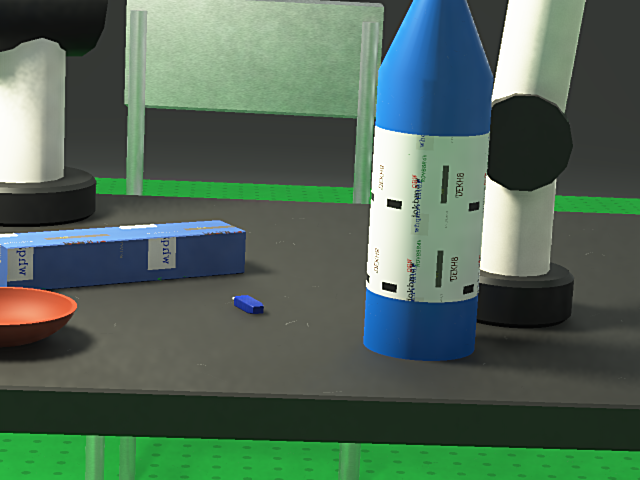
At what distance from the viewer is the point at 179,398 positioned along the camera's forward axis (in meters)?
0.98

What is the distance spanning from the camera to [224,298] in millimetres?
1215

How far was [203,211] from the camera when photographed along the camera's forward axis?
5.058 feet

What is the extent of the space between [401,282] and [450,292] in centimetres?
3.3

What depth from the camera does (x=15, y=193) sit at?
4.657 ft

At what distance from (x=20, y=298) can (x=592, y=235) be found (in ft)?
2.01

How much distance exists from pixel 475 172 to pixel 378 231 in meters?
0.07

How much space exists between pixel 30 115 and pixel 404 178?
499 millimetres

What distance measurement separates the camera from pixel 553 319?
1.18m

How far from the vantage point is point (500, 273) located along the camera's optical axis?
118.1 cm

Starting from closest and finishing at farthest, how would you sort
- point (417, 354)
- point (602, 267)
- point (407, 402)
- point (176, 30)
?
point (407, 402), point (417, 354), point (602, 267), point (176, 30)

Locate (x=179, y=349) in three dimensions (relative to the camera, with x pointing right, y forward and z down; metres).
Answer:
(-0.093, 1.074, 0.072)

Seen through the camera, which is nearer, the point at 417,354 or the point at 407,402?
the point at 407,402

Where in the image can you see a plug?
(248, 304)

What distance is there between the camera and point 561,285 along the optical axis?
117.3cm

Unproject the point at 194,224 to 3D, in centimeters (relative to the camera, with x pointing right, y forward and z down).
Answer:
(-10.1, 130.6, -1.2)

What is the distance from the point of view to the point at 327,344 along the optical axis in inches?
43.44

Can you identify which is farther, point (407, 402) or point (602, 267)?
point (602, 267)
